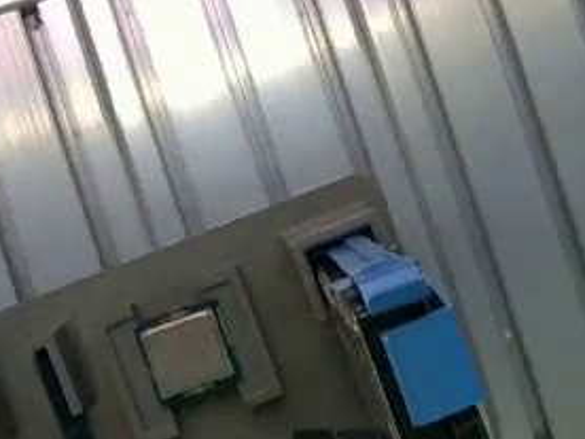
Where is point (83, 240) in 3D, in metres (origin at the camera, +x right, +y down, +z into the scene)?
(-0.093, 0.009, 0.375)

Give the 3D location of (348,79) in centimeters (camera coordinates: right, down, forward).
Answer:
(2.5, -6.4, 37.7)

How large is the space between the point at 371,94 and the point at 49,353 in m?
0.177

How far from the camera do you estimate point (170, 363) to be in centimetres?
35.9

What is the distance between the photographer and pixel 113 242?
376 mm

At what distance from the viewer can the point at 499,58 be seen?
14.99 inches

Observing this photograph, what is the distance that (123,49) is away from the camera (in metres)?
0.372

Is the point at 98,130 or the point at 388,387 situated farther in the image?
the point at 98,130

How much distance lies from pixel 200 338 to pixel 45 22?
0.509ft

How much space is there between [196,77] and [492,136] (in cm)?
13.7

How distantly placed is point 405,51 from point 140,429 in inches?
7.92

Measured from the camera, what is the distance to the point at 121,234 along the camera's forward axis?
1.232ft

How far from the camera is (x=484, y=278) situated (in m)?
0.387

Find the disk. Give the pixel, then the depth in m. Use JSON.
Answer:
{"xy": [410, 344], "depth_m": 0.222}

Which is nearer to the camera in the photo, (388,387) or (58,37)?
(388,387)

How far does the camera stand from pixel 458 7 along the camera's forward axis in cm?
37.8

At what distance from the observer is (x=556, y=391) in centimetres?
39.0

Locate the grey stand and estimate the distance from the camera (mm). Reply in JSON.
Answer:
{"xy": [242, 272], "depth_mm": 369}
